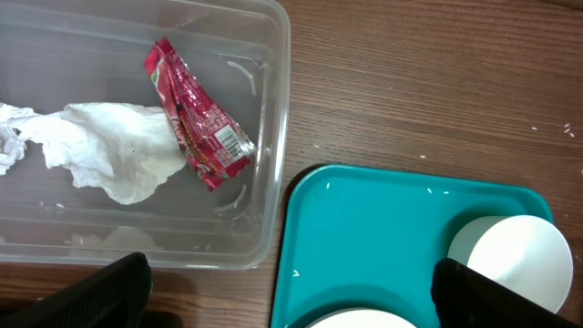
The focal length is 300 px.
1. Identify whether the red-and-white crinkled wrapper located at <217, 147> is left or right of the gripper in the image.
Left
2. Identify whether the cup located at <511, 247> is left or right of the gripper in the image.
Right
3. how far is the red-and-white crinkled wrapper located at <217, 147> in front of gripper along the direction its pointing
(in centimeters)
18.7 centimeters
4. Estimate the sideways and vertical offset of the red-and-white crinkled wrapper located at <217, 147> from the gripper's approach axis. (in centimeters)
Left by 7.1 centimeters and down by 3.6 centimeters
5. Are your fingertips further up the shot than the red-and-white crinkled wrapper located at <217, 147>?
No
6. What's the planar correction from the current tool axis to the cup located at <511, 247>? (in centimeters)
Right by 24.7 centimeters and down by 15.7 centimeters
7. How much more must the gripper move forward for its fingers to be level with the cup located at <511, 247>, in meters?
0.185 meters
